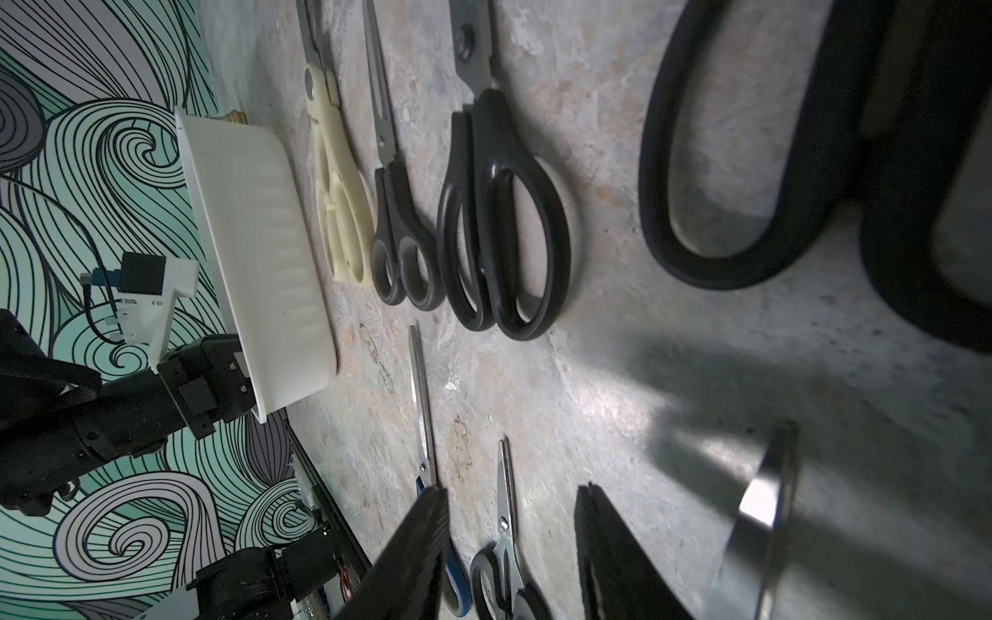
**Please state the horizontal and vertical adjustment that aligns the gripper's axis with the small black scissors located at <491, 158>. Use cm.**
To center the small black scissors located at <491, 158> on the tool axis, the gripper moves 0.5 cm to the left and 7.8 cm up.

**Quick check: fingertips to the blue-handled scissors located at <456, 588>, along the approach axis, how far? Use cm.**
Only counting the approach direction, the blue-handled scissors located at <456, 588> is forward of the fingertip plane by 5.4 cm.

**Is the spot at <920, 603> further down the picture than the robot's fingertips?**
Yes.

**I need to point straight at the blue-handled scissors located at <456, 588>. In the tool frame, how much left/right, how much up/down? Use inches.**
The in-plane displacement from the gripper axis to the blue-handled scissors located at <456, 588> amounts to 1.2 in to the left and 5.8 in down.

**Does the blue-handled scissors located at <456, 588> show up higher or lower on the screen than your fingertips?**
The blue-handled scissors located at <456, 588> is lower in the shot.

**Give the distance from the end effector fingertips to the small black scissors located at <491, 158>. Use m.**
The gap from the gripper tips to the small black scissors located at <491, 158> is around 0.093 m.

